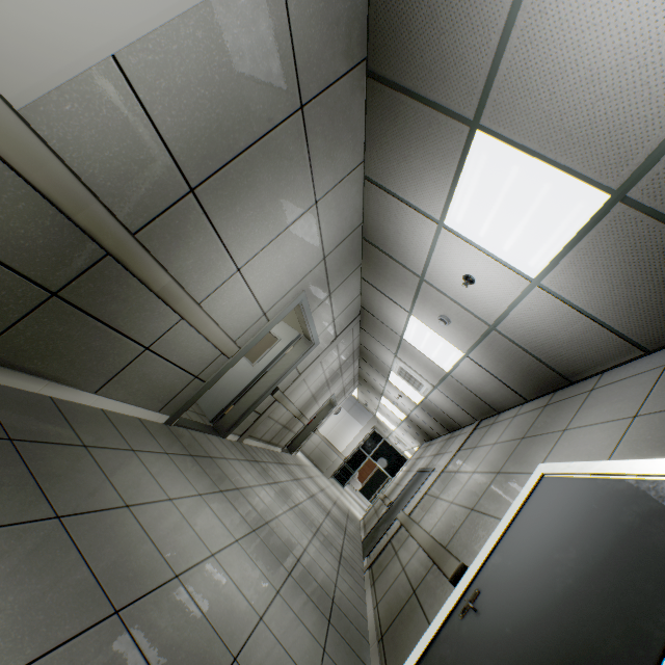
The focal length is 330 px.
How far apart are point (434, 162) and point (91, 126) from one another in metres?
2.36

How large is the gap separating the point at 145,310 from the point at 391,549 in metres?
4.96

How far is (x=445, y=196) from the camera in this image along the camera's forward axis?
2945mm

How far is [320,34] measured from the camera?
2.12m

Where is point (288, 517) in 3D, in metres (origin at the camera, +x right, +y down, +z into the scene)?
(-0.60, 2.52, 4.52)

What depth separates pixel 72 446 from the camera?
2.03 metres

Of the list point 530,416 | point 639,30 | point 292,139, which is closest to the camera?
point 639,30

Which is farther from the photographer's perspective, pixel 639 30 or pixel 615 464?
pixel 615 464

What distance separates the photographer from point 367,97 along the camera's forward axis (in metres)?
2.77

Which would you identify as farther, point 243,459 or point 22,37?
point 243,459

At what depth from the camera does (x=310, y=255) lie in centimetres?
376

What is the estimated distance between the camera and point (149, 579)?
65.1 inches

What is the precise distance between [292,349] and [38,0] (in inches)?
185

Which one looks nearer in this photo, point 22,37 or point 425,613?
point 22,37

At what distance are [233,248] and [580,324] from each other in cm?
306

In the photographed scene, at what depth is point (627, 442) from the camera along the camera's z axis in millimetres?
2104

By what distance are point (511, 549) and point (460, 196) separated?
2.71 metres

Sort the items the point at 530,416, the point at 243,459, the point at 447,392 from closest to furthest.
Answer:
the point at 530,416 → the point at 243,459 → the point at 447,392

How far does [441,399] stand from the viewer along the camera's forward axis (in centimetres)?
690

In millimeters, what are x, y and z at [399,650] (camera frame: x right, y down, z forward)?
(538, 2555, 2668)

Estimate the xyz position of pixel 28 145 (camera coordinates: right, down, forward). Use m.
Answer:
(-1.26, -0.77, 1.37)

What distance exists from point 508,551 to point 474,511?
1133 millimetres

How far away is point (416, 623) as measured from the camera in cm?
275
